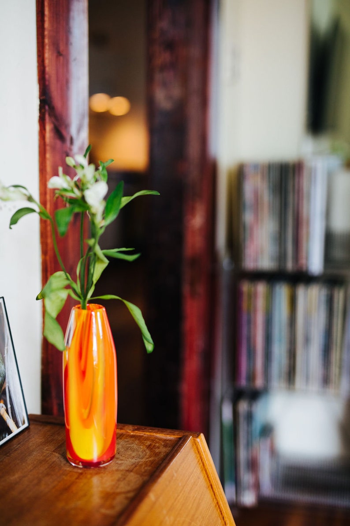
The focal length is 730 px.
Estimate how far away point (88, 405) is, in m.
0.99
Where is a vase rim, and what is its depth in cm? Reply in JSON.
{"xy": [90, 307], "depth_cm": 102.2}
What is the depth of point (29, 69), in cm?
114.4
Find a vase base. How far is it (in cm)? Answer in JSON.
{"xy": [89, 463], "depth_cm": 99.3}
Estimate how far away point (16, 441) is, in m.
1.05
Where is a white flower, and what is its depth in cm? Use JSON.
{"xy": [96, 198], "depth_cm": 93.5}
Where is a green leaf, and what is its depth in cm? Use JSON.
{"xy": [137, 319], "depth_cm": 102.6}
